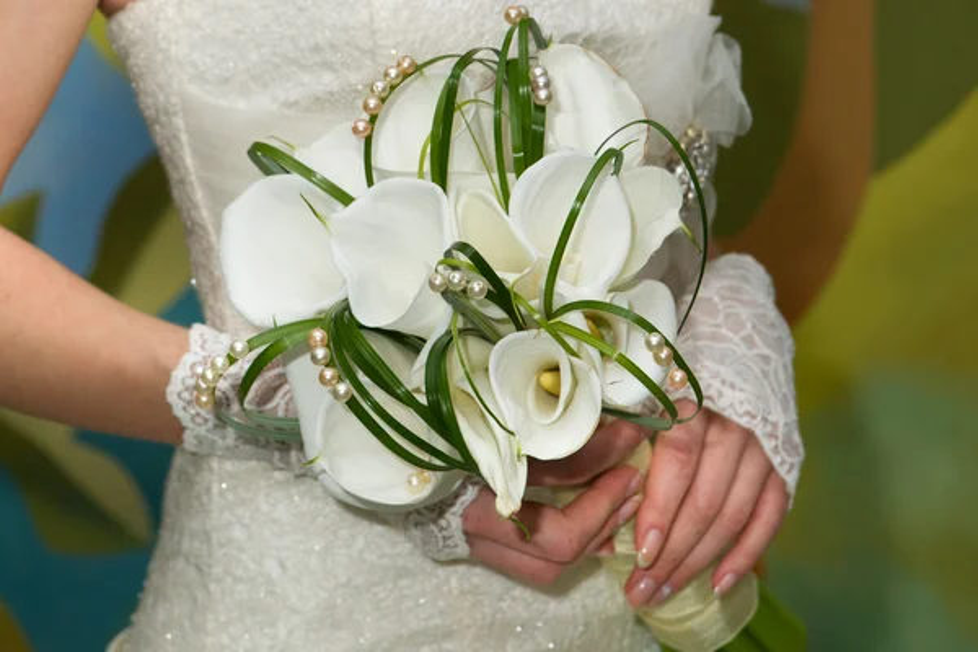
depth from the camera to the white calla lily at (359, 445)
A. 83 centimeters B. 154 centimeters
A

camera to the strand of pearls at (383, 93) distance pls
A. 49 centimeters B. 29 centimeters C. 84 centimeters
C

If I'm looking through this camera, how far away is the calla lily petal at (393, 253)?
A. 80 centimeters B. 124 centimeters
A

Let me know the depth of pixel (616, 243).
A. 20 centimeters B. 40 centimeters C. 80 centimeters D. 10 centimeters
C

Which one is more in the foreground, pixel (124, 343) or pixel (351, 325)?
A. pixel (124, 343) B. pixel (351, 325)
B

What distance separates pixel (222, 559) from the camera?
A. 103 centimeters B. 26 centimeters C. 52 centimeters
A

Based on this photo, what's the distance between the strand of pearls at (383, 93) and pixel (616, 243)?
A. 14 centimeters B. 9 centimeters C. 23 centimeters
A

